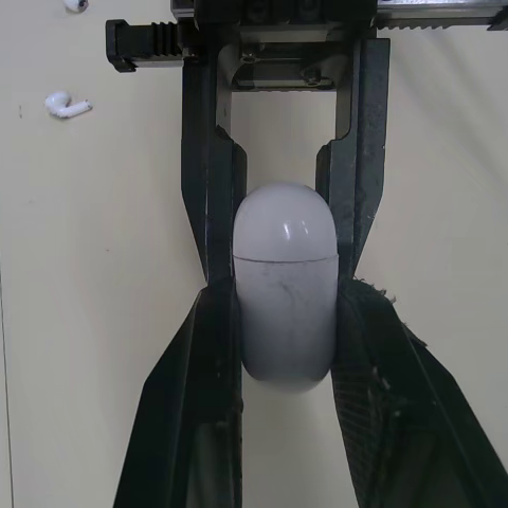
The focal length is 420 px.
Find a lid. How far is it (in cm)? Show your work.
Pixel: (283, 216)
Opposite edges: (235, 222), (333, 222)
Apparent size = 333 - 235 = 98 px
Real size ≈ 2.0 cm
Distance = focal length * real size / apparent size = 420 * 2.0 / 98 = 8.6 cm
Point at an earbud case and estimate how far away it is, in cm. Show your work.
Pixel: (283, 306)
Opposite edges: (285, 183), (285, 388)
Apparent size = 388 - 183 = 205 px
Real size ≈ 4.1 cm
Distance = focal length * real size / apparent size = 420 * 4.1 / 205 = 8.4 cm
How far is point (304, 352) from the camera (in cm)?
7.9
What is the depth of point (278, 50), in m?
0.115
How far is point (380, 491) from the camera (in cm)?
6.6
